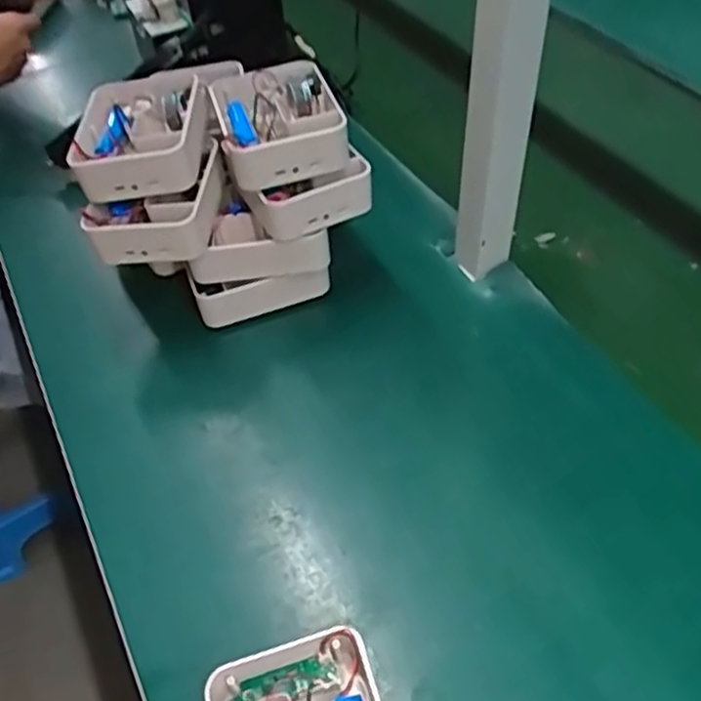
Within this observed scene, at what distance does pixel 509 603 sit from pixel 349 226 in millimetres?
341

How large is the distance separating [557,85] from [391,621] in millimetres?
571

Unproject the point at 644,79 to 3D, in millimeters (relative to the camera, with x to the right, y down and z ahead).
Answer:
(332, -306, 820)

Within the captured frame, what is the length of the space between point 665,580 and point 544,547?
82 mm

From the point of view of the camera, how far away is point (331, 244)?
2.146ft

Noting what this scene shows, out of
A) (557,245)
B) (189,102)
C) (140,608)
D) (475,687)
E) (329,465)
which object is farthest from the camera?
(557,245)

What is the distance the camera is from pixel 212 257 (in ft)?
2.054

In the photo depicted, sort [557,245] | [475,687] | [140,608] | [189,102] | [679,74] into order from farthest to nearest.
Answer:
1. [679,74]
2. [557,245]
3. [189,102]
4. [140,608]
5. [475,687]

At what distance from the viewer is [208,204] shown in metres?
0.629

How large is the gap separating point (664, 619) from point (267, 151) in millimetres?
446

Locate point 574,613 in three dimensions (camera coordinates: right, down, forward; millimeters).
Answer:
(150, 176, 487)

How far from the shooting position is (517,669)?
0.469 meters

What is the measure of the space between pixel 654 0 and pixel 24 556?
1.315m

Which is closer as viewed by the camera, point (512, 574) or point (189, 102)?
point (512, 574)

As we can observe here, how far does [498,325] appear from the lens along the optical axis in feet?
2.148

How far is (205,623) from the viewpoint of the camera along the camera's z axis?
497mm

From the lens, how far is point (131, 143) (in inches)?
24.32

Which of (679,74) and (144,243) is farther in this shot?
(679,74)

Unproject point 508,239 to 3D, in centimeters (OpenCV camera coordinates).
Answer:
(15.1, -10.6, 69.5)

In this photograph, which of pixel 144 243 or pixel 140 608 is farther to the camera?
pixel 144 243

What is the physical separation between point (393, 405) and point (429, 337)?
0.249 feet

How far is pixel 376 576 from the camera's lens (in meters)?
0.518

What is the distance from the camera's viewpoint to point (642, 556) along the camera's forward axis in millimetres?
508
